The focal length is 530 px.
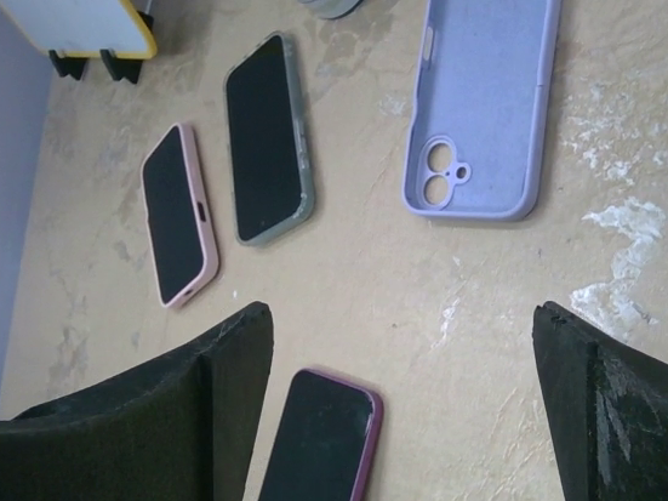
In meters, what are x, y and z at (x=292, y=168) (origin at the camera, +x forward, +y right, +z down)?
(0.356, -0.026, -0.054)

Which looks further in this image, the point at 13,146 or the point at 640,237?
the point at 13,146

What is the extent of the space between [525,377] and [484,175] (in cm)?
10.1

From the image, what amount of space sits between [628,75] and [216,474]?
225 millimetres

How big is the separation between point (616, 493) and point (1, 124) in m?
0.847

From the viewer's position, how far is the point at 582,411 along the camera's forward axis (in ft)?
0.333

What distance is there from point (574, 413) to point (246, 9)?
429 mm

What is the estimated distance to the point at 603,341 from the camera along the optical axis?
0.102 m

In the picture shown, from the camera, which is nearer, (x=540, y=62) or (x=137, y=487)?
(x=137, y=487)

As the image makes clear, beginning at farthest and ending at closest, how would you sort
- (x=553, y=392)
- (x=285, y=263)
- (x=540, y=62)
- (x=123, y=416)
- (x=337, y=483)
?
(x=285, y=263) > (x=337, y=483) > (x=540, y=62) > (x=553, y=392) > (x=123, y=416)

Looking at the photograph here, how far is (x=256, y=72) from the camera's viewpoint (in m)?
0.403

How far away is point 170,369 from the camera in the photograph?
0.099 meters

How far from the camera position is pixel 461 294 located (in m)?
0.264

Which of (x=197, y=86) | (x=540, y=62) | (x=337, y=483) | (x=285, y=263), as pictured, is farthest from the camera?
(x=197, y=86)

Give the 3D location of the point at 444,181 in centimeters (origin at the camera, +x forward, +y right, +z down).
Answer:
(28.0, 6.0, -3.7)

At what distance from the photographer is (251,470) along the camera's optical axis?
1.180 ft

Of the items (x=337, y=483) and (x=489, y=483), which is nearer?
(x=489, y=483)

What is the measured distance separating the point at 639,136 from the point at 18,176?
781 mm

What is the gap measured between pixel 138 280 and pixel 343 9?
1.005 ft

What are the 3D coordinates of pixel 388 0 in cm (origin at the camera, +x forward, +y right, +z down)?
(33.1, 3.5, -15.7)

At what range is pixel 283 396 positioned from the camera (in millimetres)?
348

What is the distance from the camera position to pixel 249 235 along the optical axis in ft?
1.241

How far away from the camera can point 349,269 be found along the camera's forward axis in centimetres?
32.2
